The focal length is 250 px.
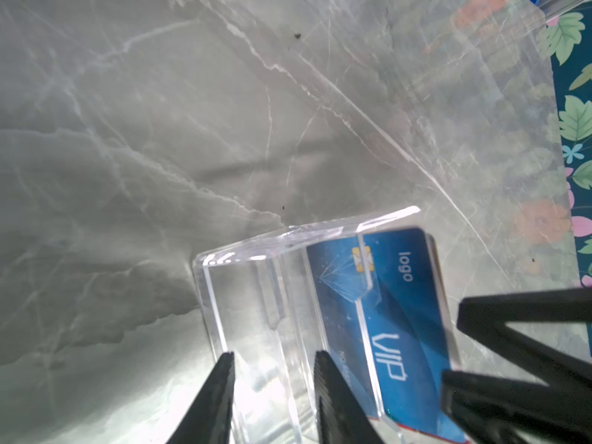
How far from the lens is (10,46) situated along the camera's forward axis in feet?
0.304

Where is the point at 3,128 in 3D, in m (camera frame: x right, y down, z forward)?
(-0.115, -0.035, 0.090)

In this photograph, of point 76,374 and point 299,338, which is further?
point 299,338

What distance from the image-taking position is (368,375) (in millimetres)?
123

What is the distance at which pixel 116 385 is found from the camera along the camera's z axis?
10.3 cm

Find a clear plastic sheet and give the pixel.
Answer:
(435, 77)

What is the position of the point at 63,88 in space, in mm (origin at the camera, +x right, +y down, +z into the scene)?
(-101, -54, 101)

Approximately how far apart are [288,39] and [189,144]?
102mm

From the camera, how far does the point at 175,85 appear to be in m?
0.126

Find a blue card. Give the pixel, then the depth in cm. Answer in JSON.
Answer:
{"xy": [396, 307], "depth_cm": 10.7}

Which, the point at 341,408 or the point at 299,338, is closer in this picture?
the point at 341,408

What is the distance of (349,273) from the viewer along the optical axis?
11.9cm

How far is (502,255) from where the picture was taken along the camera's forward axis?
31.6 cm

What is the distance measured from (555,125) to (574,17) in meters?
0.174

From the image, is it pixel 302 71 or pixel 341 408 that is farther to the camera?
pixel 302 71

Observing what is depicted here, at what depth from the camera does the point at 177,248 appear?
12.0cm

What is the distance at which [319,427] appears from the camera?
0.286ft

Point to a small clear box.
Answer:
(243, 292)

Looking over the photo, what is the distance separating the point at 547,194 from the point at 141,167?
1.892 ft

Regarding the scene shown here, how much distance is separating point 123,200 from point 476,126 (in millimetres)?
373
